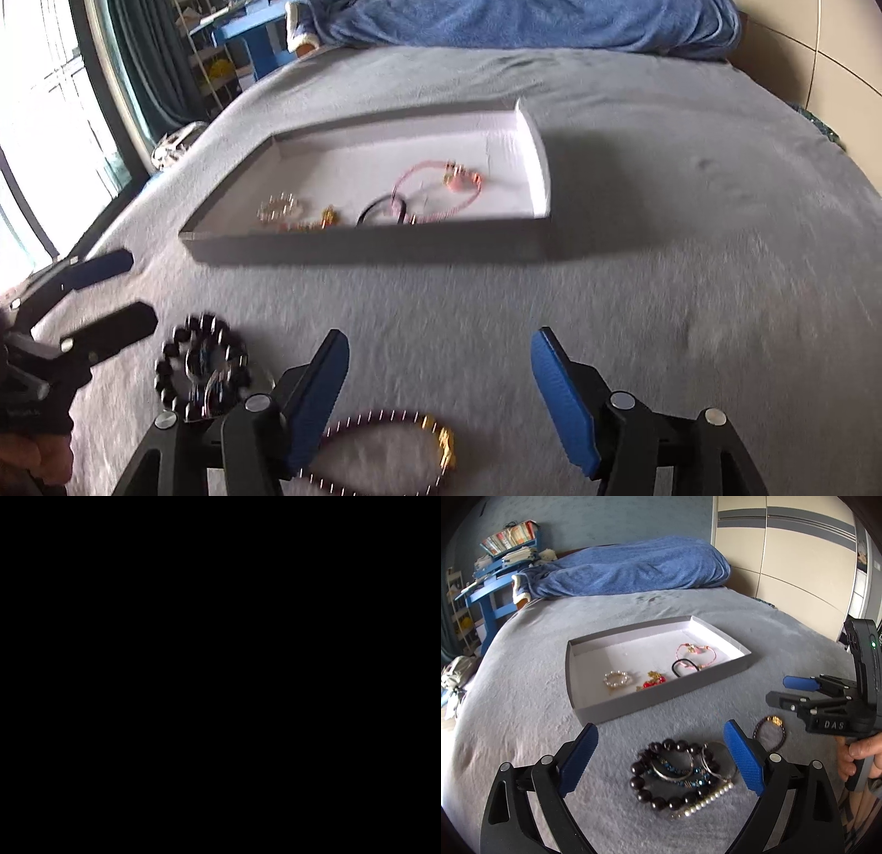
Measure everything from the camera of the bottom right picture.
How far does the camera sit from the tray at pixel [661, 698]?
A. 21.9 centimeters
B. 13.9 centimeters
A. 21.9 centimeters
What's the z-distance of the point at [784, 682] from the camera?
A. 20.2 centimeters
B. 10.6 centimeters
A. 20.2 centimeters
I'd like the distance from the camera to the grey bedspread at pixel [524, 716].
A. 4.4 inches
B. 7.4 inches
B. 7.4 inches
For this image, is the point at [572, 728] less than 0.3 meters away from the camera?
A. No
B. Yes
B. Yes
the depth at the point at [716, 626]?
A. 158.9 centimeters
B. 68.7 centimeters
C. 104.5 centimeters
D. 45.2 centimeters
D. 45.2 centimeters
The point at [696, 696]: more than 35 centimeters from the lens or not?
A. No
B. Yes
A. No
